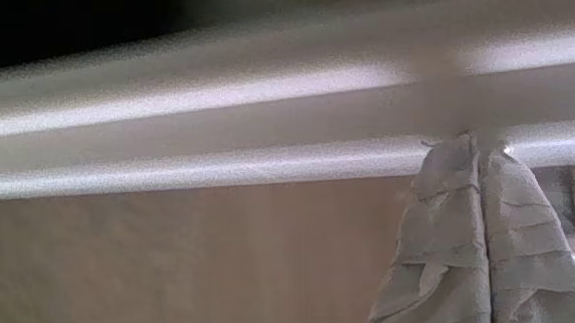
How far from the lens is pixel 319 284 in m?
1.509

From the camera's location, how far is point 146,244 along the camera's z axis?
1.101 metres

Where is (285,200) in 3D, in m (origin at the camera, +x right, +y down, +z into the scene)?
(0.001, 0.085, 1.422)

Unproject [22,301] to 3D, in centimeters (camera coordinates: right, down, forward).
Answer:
(-34.2, 18.7, 92.5)

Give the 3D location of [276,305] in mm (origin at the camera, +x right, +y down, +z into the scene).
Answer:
(-18, 301, 1367)

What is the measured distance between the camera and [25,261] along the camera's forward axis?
0.933m

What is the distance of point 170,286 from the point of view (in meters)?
1.137

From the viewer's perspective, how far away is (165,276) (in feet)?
3.694

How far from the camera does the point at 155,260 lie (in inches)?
43.84

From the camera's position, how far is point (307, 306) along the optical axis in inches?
57.61

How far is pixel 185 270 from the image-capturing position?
116.4 cm

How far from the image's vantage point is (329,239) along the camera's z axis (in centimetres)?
155.6
